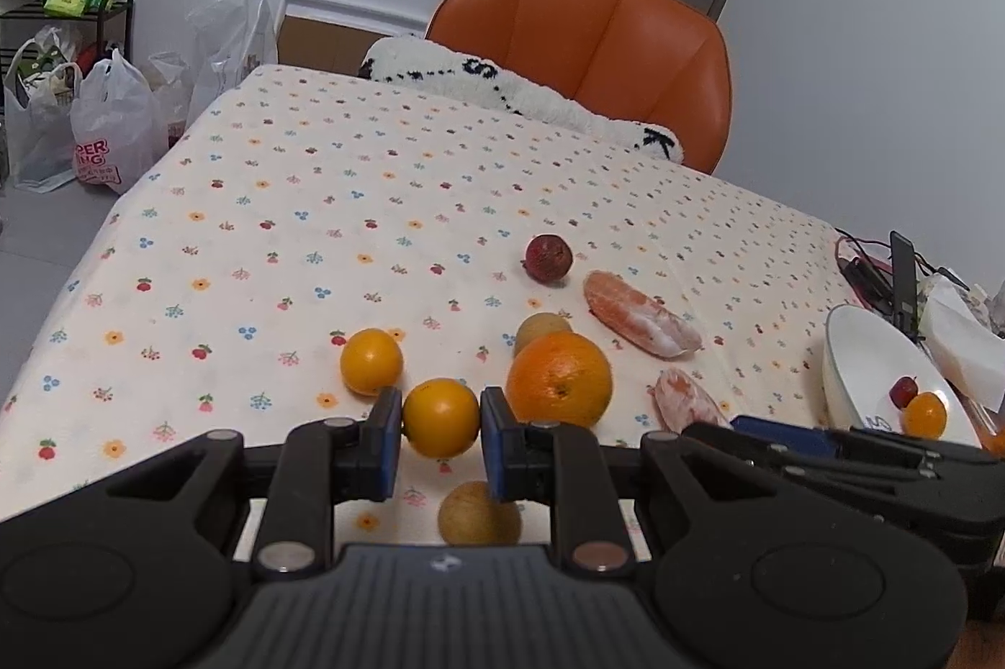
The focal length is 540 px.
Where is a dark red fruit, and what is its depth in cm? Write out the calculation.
Pixel: (549, 258)
Edges: (537, 281), (559, 236)
Span in pixels = sqrt((559 - 537)**2 + (281 - 236)**2) = 50 px
Physical span ~ 2.7 cm
Distance = focal length * physical span / span in pixels = 540 * 2.7 / 50 = 29.2 cm
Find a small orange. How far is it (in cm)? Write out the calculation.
Pixel: (441, 411)
Edges: (441, 378), (441, 460)
Span in pixels = 460 - 378 = 82 px
Physical span ~ 2.3 cm
Distance = focal length * physical span / span in pixels = 540 * 2.3 / 82 = 15.1 cm
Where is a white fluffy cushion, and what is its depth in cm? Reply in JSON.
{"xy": [523, 95], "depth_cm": 71.9}
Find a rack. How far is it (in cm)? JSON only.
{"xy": [37, 11], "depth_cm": 113.3}
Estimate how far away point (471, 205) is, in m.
0.332
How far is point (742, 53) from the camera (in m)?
1.414
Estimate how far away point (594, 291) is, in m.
0.281
